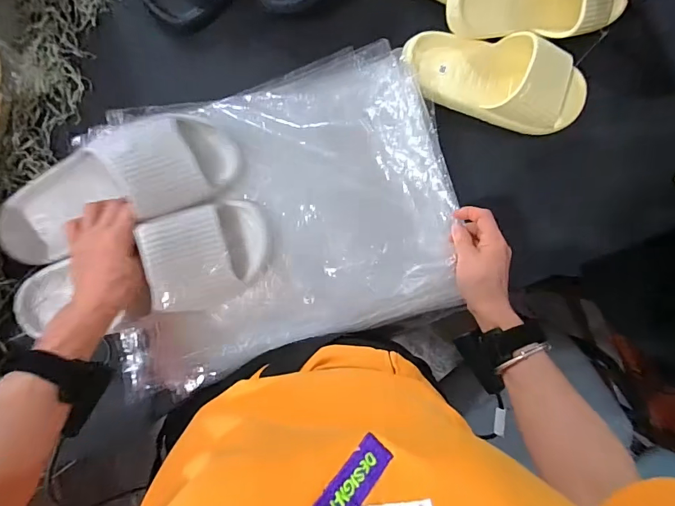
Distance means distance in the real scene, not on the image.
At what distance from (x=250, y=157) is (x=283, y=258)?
12.4cm

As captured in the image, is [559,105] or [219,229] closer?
[219,229]

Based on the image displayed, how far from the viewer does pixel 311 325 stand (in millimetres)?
506

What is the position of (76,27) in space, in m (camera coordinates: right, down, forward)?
(-0.303, -0.262, 0.489)

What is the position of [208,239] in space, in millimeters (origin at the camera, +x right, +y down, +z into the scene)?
(-137, -14, 446)

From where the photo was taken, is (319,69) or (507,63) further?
(507,63)

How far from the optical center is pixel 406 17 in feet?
1.81

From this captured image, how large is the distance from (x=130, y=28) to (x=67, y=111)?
12.2 cm

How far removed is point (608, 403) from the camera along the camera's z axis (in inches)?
35.30

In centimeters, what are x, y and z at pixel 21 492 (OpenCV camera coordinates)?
(-22.8, 17.3, 30.4)

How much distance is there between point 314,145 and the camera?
0.51 m

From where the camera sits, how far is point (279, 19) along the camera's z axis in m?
0.51

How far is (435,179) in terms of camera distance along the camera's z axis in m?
0.52

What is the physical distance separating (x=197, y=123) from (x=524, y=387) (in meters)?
0.43

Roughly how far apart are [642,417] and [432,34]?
3.143 ft

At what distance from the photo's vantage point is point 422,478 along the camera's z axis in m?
0.19

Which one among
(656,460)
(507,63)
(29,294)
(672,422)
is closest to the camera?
(29,294)

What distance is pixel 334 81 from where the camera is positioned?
501mm

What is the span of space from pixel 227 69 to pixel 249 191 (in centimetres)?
15.5

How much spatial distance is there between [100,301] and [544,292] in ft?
3.00

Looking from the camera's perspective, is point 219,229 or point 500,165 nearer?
point 219,229

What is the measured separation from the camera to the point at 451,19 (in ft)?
1.69

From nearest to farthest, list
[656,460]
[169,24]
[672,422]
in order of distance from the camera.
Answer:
1. [169,24]
2. [656,460]
3. [672,422]
